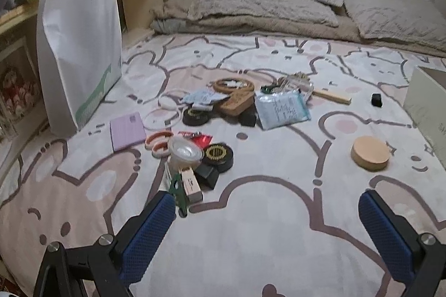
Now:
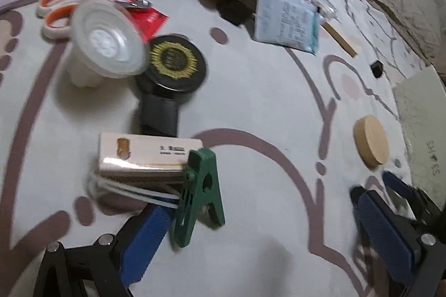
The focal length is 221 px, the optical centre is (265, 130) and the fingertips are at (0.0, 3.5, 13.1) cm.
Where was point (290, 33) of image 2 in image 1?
[284, 116]
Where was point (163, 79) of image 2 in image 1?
[211, 160]
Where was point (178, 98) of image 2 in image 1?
[220, 168]
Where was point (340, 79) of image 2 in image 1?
[335, 126]
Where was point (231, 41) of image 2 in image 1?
[249, 136]
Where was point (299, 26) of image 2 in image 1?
[289, 109]
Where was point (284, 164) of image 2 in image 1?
[287, 184]
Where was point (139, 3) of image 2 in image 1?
[195, 134]
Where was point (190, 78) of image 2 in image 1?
[224, 157]
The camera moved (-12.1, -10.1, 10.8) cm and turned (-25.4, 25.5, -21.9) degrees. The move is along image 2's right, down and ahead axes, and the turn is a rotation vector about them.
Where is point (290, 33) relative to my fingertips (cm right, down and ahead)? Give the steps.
Same point in image 1: (284, 116)
Lens distortion: small
Without the rotation = (284, 116) rotated by (25.4, -25.5, 21.9) degrees = (205, -7)
Disparity in x = 205 - 290 = -85 px
Pixels from centre = 205 - 265 = -60 px
Depth = (focal length * move right - pixels from centre * move ahead) / disparity = (221 * (-12.1) - (-60) * 10.8) / (-85) = (-2674.1 - (-648)) / (-85) = -2026.1 / (-85) = 23.8 cm
Right of the camera ≈ 2.9 cm
Down from the camera ≈ -11.3 cm
From the fingertips = (right, down, depth) - fingertips = (2.9, -11.3, 23.8) - (0.0, 3.5, 13.1) = (2.9, -14.8, 10.7) cm
Between the fingers? no
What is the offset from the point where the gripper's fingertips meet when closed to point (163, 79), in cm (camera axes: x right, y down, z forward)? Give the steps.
Same point in image 1: (211, 160)
Lens distortion: too large to triangulate
Depth ≈ 11.8 cm
Right of the camera ≈ -6.0 cm
Down from the camera ≈ -3.0 cm
From the fingertips = (right, down, depth) - fingertips = (-6.0, -3.0, 11.8) - (0.0, 3.5, 13.1) = (-6.0, -6.5, -1.3) cm
Between the fingers? no
